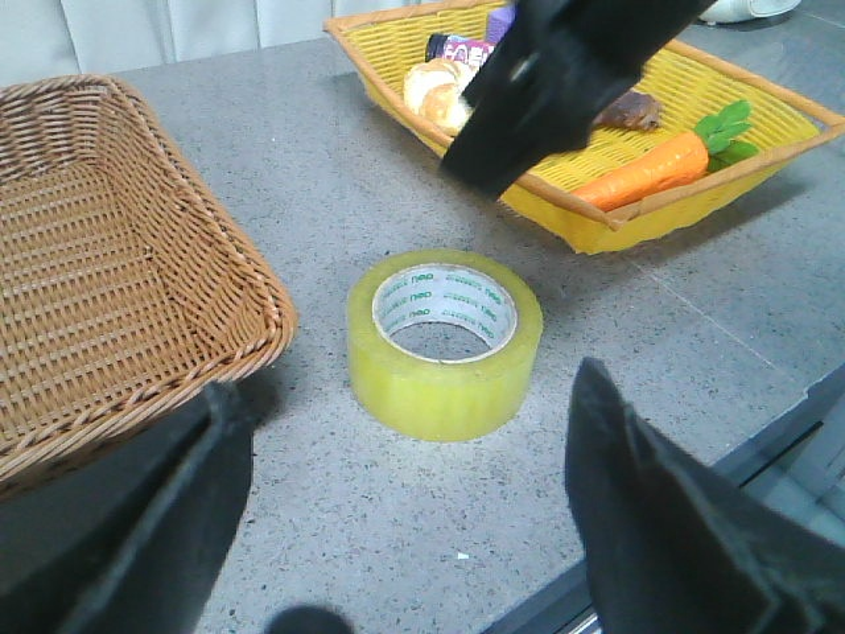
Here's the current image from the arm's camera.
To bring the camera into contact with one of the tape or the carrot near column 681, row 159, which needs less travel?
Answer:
the tape
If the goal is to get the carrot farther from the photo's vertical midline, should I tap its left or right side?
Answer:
left
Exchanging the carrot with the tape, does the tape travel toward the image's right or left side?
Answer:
right
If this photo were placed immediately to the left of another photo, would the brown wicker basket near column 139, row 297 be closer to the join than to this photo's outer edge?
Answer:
no
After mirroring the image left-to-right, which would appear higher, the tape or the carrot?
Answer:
the carrot
